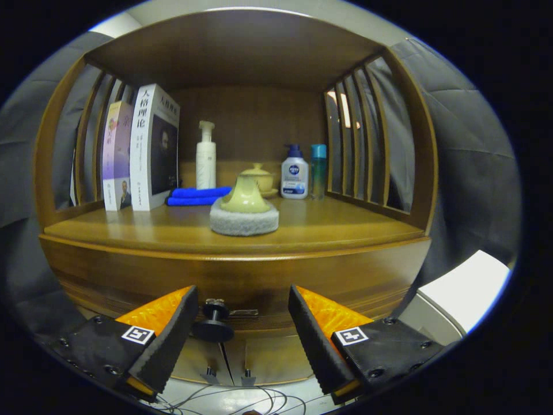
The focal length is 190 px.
[request] Estimate the camera's range to the spot at pixel (188, 242). (Unit: cm) Roughly is fine. Write numbers in words.
[reply] Fifteen centimetres
[request] Estimate the camera's range to the spot at pixel (182, 280). (Unit: cm) Roughly is fine. Write numbers in words.
[reply] Fourteen centimetres
[request] Estimate the camera's range to the wooden countertop at (336, 227). (Unit: cm) Roughly is fine. Write numbers in words.
[reply] Twenty-two centimetres
